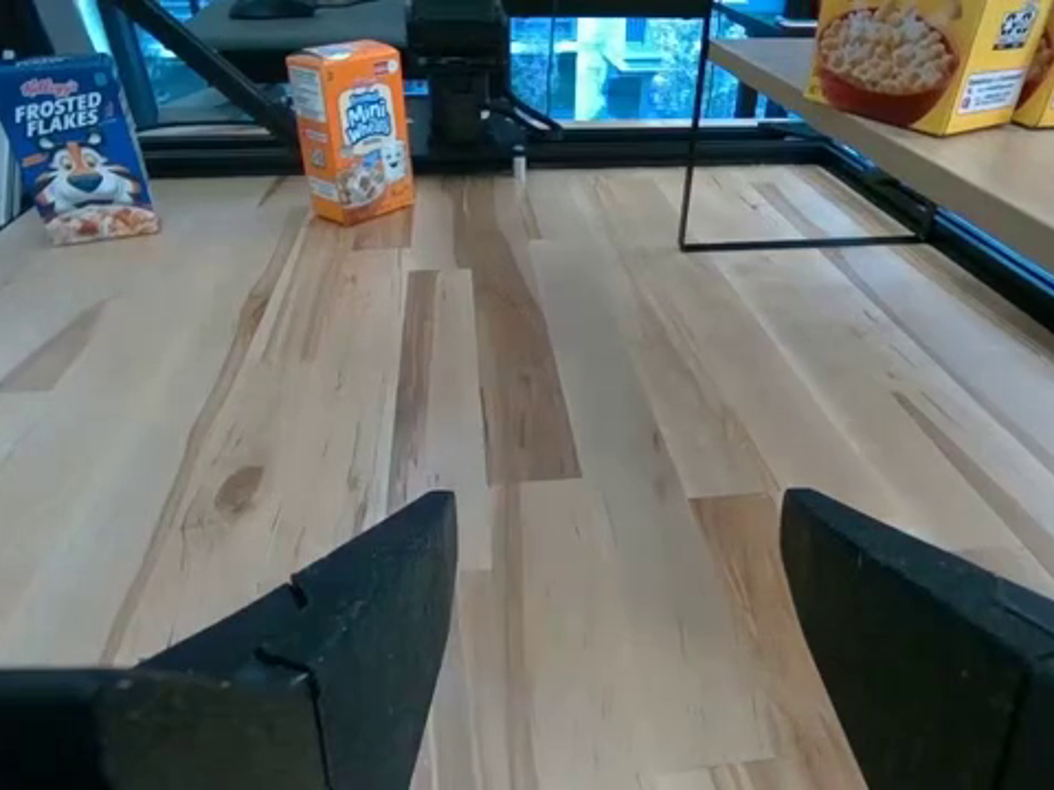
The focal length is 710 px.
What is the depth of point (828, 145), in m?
0.731
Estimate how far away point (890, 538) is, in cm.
8.6
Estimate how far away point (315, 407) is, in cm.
37.0
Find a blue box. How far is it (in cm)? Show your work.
Pixel: (55, 95)
Endpoints: (20, 164), (133, 129)
Apparent size = √((133 − 20)² + (164 − 129)²) = 118 px
Actual size ≈ 7.8 cm
Distance = focal length × actual size / apparent size = 710 × 7.8 / 118 = 46.9 cm
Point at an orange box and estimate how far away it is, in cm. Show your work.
Pixel: (343, 75)
Endpoints: (341, 45), (364, 217)
Apparent size = √((364 − 341)² + (217 − 45)²) = 174 px
Actual size ≈ 12.6 cm
Distance = focal length × actual size / apparent size = 710 × 12.6 / 174 = 51.4 cm
